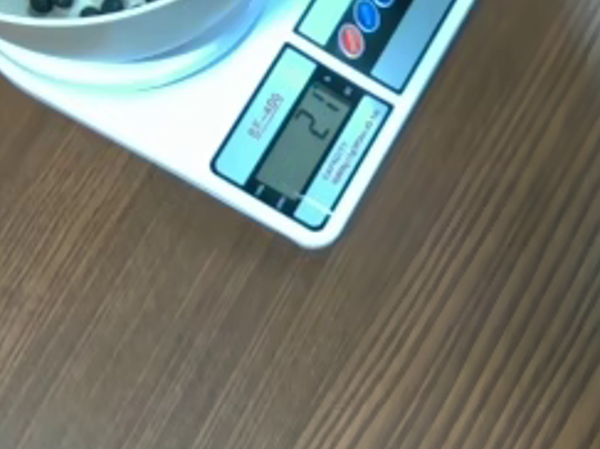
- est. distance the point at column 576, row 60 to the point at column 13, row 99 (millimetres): 262
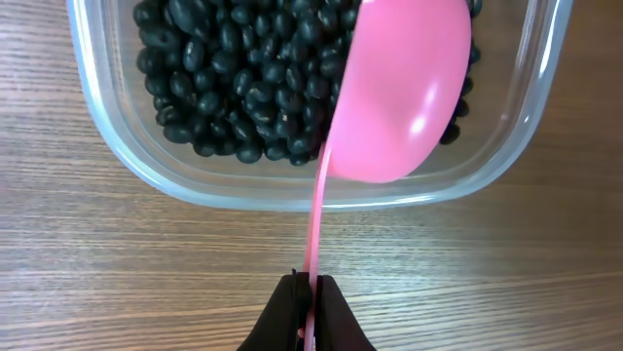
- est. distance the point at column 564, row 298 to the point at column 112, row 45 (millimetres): 371
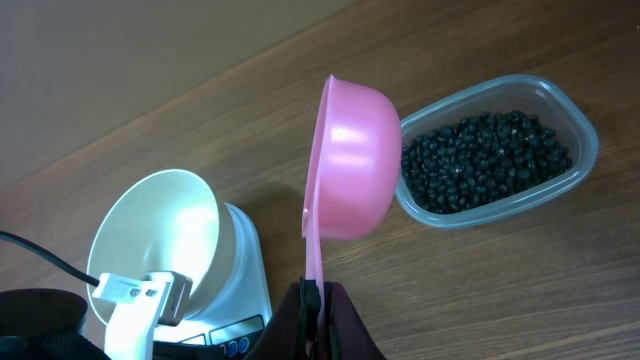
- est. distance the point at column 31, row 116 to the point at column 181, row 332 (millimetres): 472
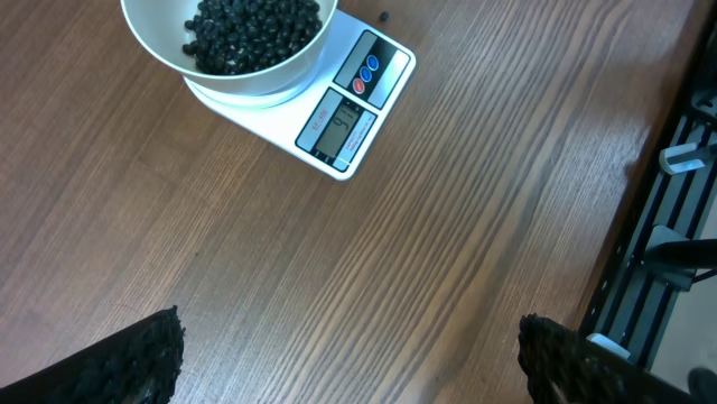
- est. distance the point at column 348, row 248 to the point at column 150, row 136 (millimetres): 224
